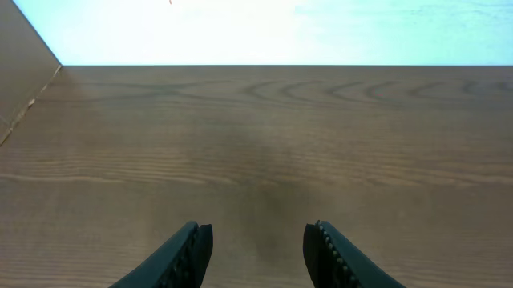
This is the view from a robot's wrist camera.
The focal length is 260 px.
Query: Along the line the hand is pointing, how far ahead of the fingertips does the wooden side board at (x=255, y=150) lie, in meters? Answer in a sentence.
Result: The gripper's remaining advance to be level with the wooden side board at (x=255, y=150) is 0.401 m.
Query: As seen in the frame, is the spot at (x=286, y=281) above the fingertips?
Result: No.
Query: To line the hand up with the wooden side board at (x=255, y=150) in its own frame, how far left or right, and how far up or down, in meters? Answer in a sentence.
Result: To line the gripper up with the wooden side board at (x=255, y=150) in its own frame, it should move 0.007 m left and 0.174 m down.
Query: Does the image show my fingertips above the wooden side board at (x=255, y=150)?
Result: No.
